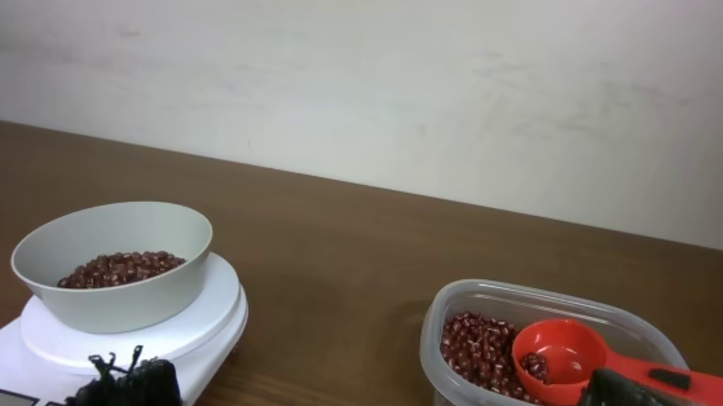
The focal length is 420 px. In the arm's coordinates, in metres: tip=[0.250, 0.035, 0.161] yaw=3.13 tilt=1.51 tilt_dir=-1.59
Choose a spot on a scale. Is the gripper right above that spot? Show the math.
Scale: at (34, 367)
Spot straight below the gripper: below the image
Offset right in the image ≈ -0.214 m
Offset up in the image ≈ 0.126 m
Image right, in the arm's axes = (cos(yaw), sin(yaw)) = (cos(3.13), sin(3.13)) = (-1.000, 0.012)
Image up, in the arm's axes = (-sin(yaw), cos(yaw)) = (-0.012, -1.000)
Move = offset right × image right + offset up × image up = -0.214 × (-1.000, 0.012) + 0.126 × (-0.012, -1.000) = (0.212, -0.129) m
Target = tip + move = (0.250, 0.035) + (0.212, -0.129) = (0.462, -0.094) m
Length of the move = √(0.212² + (-0.129)²) = 0.248 m
Lined up (within 0.02 m)? 0.248 ≥ 0.02, so no
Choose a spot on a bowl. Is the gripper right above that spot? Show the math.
Bowl: at (128, 226)
Spot straight below the gripper: below the image
Offset right in the image ≈ -0.204 m
Offset up in the image ≈ 0.235 m
Image right, in the arm's axes = (cos(yaw), sin(yaw)) = (cos(3.13), sin(3.13)) = (-1.000, 0.012)
Image up, in the arm's axes = (-sin(yaw), cos(yaw)) = (-0.012, -1.000)
Move = offset right × image right + offset up × image up = -0.204 × (-1.000, 0.012) + 0.235 × (-0.012, -1.000) = (0.201, -0.237) m
Target = tip + move = (0.250, 0.035) + (0.201, -0.237) = (0.451, -0.202) m
Length of the move = √(0.201² + (-0.237)²) = 0.311 m
Lined up (within 0.02 m)? 0.311 ≥ 0.02, so no
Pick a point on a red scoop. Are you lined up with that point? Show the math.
Red scoop: at (563, 340)
Spot straight below the gripper: below the image
Offset right in the image ≈ 0.137 m
Offset up in the image ≈ 0.161 m
Image right, in the arm's axes = (cos(yaw), sin(yaw)) = (cos(3.13), sin(3.13)) = (-1.000, 0.012)
Image up, in the arm's axes = (-sin(yaw), cos(yaw)) = (-0.012, -1.000)
Move = offset right × image right + offset up × image up = 0.137 × (-1.000, 0.012) + 0.161 × (-0.012, -1.000) = (-0.139, -0.159) m
Target = tip + move = (0.250, 0.035) + (-0.139, -0.159) = (0.111, -0.124) m
Length of the move = √((-0.139)² + (-0.159)²) = 0.211 m
Lined up (within 0.02 m)? 0.211 ≥ 0.02, so no
